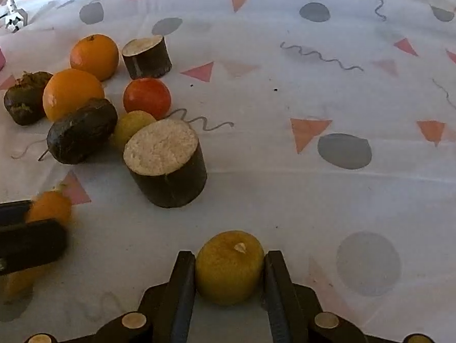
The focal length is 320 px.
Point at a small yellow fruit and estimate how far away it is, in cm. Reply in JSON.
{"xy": [231, 259], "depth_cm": 10.7}
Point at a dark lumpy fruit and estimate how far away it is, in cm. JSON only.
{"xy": [83, 131], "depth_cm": 14.2}
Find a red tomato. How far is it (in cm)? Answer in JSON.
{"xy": [146, 94], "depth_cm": 17.5}
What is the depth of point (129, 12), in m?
0.281
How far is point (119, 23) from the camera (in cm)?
28.1
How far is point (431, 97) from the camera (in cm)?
19.0
